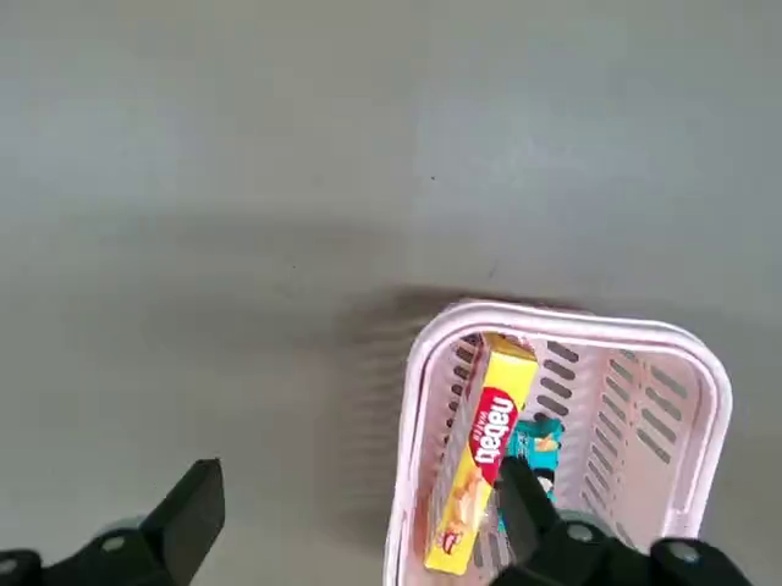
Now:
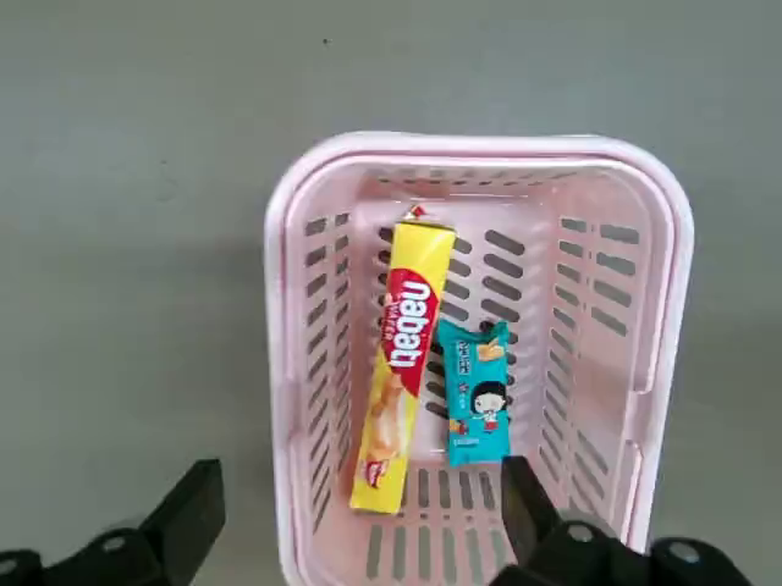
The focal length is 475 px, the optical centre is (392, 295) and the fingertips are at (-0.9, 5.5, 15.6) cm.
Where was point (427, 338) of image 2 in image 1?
[506, 441]
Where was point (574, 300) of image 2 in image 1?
[621, 414]
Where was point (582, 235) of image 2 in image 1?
[633, 365]
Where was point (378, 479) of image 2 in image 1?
[452, 547]
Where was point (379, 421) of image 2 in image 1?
[460, 503]
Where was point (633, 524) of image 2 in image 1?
out of view
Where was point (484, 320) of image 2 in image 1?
[538, 412]
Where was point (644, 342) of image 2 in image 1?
[684, 475]
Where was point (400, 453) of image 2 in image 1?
[472, 528]
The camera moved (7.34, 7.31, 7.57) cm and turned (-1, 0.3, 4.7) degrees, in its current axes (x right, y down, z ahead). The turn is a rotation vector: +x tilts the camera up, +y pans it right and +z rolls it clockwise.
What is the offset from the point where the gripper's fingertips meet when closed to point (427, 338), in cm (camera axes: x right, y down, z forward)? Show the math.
In image 1: (506, 441)
Lens distortion: small
Corrected for the turn = (506, 441) rotated by (1, -0.3, -4.7) degrees = (514, 422)
Disparity in x = 514 - 427 = 87 px
Pixels from centre = 514 - 392 = 122 px
Depth = (focal length * move right - pixels from centre * move ahead) / disparity = (475 * 7.34 - 122 * 7.57) / 87 = (3486.5 - 923.54) / 87 = 2562.96 / 87 = 29.5 cm
Right of the camera = (x - centre x) * depth / focal length = (427 - 392) * 29.5 / 475 = 2.2 cm
Down from the camera = (y - centre y) * depth / focal length = (338 - 295) * 29.5 / 475 = 2.7 cm
Offset = (right, down, depth) - fingertips = (2.2, 2.7, 29.5) - (-0.9, 5.5, 15.6) = (3.1, -2.8, 13.9) cm
Between the fingers? no
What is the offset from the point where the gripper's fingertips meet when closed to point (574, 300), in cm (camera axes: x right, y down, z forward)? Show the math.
In image 1: (621, 414)
Lens distortion: small
Corrected for the turn = (621, 414) rotated by (1, -0.3, -4.7) degrees = (626, 386)
Disparity in y = 386 - 300 = 86 px
Pixels from centre = 386 - 295 = 91 px
Depth = (focal length * move down - pixels from centre * move ahead) / disparity = (475 * 7.31 - 91 * 7.57) / 86 = (3472.25 - 688.87) / 86 = 2783.38 / 86 = 32.4 cm
Right of the camera = (x - centre x) * depth / focal length = (574 - 392) * 32.4 / 475 = 12.4 cm
Down from the camera = (y - centre y) * depth / focal length = (300 - 295) * 32.4 / 475 = 0.3 cm
Offset = (right, down, depth) - fingertips = (12.4, 0.3, 32.4) - (-0.9, 5.5, 15.6) = (13.3, -5.2, 16.8) cm
Between the fingers? no
